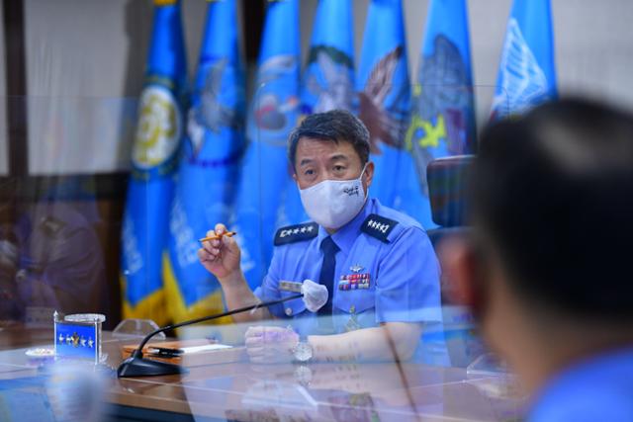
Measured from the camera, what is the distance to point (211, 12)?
948cm

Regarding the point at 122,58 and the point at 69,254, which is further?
the point at 122,58

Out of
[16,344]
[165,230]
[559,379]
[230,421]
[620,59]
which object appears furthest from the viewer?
[165,230]

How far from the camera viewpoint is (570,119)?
1.17 metres

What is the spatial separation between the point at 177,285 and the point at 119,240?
0.38m

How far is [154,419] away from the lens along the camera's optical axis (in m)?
4.46

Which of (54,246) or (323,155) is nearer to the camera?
(323,155)

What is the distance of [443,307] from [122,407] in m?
0.78

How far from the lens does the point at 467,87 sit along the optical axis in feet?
16.5

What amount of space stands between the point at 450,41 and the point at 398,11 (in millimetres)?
334

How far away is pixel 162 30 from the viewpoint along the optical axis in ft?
32.4

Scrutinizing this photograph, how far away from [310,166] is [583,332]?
12.3 feet

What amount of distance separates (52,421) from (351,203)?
3.97ft

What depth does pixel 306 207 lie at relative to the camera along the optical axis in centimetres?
492

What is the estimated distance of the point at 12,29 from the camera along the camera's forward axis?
34.9 ft

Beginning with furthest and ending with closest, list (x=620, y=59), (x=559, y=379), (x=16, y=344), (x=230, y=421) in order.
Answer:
(x=620, y=59), (x=16, y=344), (x=230, y=421), (x=559, y=379)

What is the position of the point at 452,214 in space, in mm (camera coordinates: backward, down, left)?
(-4723, 9, -320)

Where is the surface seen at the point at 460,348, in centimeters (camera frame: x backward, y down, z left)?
(-480, 33, -34)

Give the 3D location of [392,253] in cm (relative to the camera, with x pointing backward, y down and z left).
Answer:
(-473, 10, -18)

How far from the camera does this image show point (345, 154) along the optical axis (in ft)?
15.8

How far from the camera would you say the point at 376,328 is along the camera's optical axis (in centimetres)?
475

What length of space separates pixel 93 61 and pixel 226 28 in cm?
164

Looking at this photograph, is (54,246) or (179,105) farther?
(179,105)
